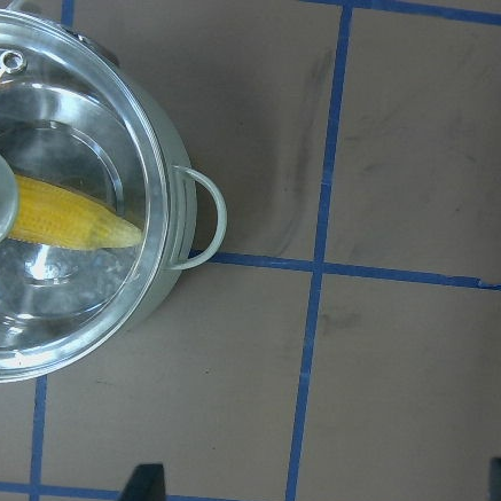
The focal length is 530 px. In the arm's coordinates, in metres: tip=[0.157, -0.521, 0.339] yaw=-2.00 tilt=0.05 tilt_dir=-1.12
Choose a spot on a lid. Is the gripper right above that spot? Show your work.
Lid: at (63, 93)
Going straight down, the gripper lands at: (285, 319)
Error right in the image ≈ -0.164 m
Error up in the image ≈ 0.182 m
Image right, in the arm's axes = (cos(yaw), sin(yaw)) = (cos(-2.00), sin(-2.00)) = (-0.416, -0.909)
Image up, in the arm's axes = (-sin(yaw), cos(yaw)) = (0.909, -0.416)
Move = error right × image right + error up × image up = -0.164 × (-0.416, -0.909) + 0.182 × (0.909, -0.416) = (0.234, 0.073) m
New position = tip + move = (0.157, -0.521) + (0.234, 0.073) = (0.391, -0.448) m
Distance to move = √(0.234² + 0.073²) = 0.245 m
Lined up (within 0.02 m)? 0.245 ≥ 0.02, so no
